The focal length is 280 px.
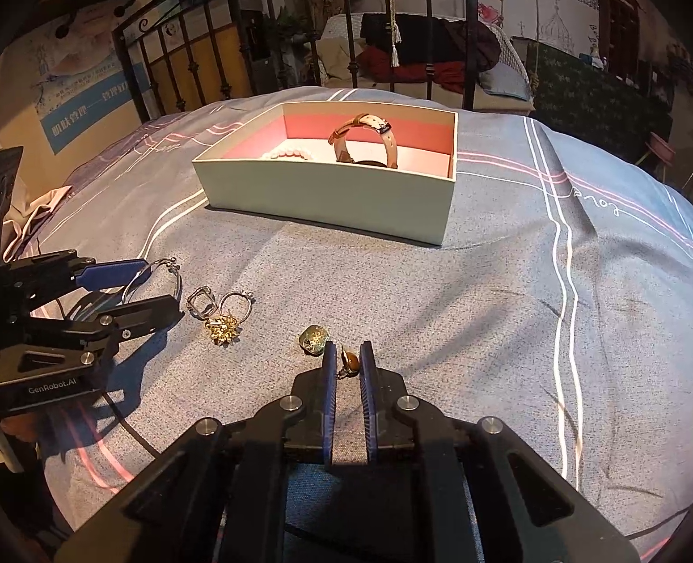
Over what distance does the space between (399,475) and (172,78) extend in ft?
3.981

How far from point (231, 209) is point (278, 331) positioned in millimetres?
131

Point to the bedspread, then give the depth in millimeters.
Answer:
(503, 312), 116 millimeters

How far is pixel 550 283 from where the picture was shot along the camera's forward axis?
12.9 cm

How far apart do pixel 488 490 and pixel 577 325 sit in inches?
5.00

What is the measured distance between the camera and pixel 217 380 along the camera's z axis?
0.116 m

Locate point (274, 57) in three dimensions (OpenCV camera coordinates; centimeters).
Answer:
(-39.1, -122.1, 109.8)

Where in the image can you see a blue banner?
(92,120)

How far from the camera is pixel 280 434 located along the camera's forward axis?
6.3cm

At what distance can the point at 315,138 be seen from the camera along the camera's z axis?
29.0cm

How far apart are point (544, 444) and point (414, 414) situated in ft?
0.237

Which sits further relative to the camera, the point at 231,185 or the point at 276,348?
the point at 231,185

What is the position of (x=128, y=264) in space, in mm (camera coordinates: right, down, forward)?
(-152, -11, 148)

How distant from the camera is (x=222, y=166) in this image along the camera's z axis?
177mm

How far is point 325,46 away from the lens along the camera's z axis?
1065mm

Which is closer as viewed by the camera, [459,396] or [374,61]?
[459,396]

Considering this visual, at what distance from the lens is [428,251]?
16.3cm

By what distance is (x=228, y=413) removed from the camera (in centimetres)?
10.5

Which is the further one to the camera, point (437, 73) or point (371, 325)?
point (437, 73)
